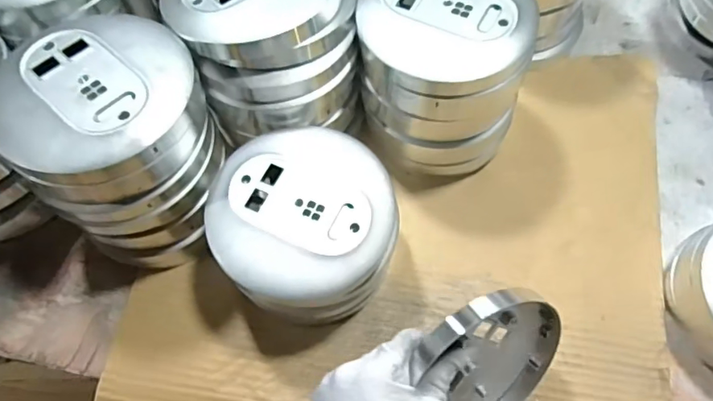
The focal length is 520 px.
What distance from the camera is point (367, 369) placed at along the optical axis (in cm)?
29.6

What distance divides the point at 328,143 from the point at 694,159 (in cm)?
35.5

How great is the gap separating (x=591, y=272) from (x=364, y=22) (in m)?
0.277

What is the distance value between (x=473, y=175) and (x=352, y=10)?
0.185m

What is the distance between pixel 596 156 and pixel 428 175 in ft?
0.522

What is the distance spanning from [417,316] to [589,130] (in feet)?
0.809

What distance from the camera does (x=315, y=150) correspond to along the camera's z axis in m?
0.389

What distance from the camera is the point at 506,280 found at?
43.3 cm

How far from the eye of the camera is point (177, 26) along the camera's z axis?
37.9 centimetres

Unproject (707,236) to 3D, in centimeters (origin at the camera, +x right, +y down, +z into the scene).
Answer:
(27.6, 2.9, 39.5)

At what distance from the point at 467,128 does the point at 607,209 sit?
0.153m

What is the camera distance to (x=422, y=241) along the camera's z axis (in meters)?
0.456

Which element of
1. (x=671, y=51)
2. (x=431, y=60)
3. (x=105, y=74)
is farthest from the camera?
(x=671, y=51)

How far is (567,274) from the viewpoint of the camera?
0.433 meters

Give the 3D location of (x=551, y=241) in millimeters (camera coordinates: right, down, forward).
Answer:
(173, 37, 449)

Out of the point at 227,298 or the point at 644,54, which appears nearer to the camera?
the point at 227,298

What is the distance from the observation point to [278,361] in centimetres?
41.6

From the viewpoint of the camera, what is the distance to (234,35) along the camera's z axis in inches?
15.13

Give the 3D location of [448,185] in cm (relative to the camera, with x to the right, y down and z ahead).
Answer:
(8.7, -1.3, 48.3)

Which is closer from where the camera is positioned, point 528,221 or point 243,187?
point 243,187

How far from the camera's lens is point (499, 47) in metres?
0.384

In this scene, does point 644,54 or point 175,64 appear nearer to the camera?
point 175,64

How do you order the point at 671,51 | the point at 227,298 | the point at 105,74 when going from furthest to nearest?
1. the point at 671,51
2. the point at 227,298
3. the point at 105,74
